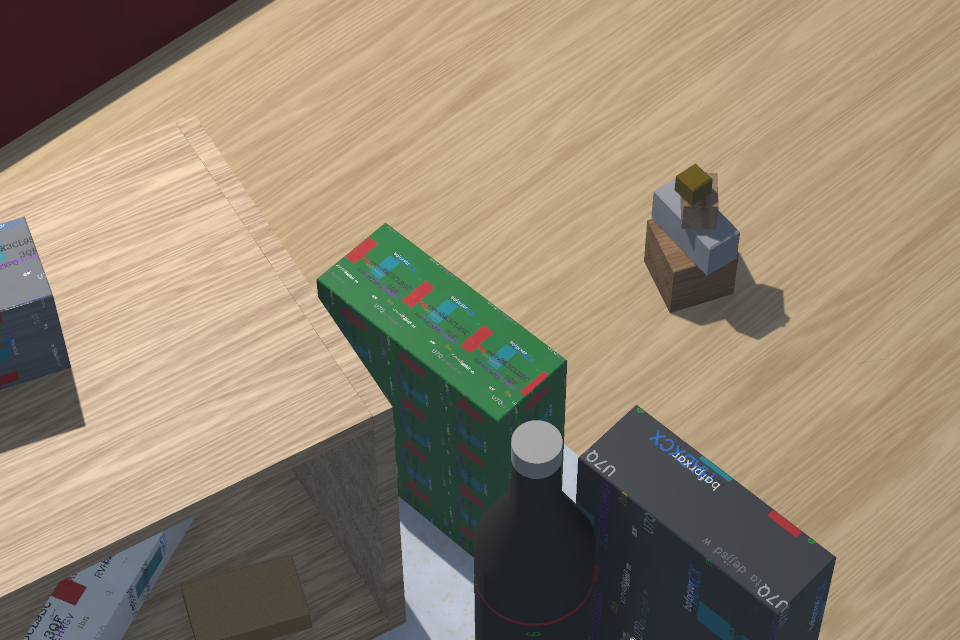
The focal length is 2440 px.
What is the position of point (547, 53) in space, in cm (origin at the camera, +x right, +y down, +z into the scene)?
(5.5, -21.9, 200.1)

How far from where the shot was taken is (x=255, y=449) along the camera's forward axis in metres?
1.457

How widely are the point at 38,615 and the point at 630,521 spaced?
415 mm

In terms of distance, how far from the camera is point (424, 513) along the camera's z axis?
1.738 metres

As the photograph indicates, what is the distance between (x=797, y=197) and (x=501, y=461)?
0.438m

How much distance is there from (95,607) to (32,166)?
441mm

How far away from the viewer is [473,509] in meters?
1.669

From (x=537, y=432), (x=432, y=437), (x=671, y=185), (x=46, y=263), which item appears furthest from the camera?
(x=671, y=185)

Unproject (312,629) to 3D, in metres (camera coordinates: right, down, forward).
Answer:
(-0.115, 0.213, 1.677)

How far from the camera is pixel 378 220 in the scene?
6.236ft

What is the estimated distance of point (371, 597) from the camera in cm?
169.1

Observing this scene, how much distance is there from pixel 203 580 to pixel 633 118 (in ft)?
1.783

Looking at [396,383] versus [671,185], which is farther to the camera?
[671,185]

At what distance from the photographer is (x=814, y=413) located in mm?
1794

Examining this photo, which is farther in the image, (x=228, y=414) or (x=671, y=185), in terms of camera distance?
(x=671, y=185)

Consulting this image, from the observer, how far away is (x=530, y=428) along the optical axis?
56.26 inches

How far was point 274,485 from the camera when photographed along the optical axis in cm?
174.4

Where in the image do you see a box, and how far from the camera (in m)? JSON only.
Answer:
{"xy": [443, 376], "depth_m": 1.571}
